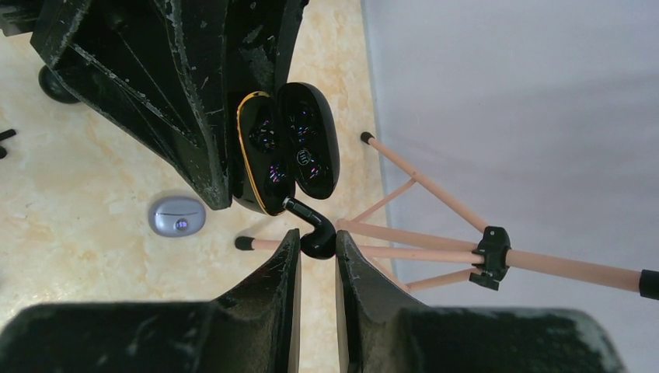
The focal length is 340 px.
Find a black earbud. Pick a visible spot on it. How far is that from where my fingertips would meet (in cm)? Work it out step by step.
Where the fingertips would meet: pixel (320, 235), depth ≈ 14.9 cm
Black earbud: pixel (315, 234), depth ≈ 14.1 cm
Forward = object depth − fingertip depth = 14.1 − 14.9 = -0.8 cm
Right of the fingertips ≈ -0.2 cm
Down from the fingertips ≈ -0.2 cm
Distance = √(forward² + right² + down²) = √((-0.8)² + (-0.2)² + (-0.2)²) = 0.8 cm
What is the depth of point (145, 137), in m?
0.13
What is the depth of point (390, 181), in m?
0.70
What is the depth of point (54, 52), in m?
0.11
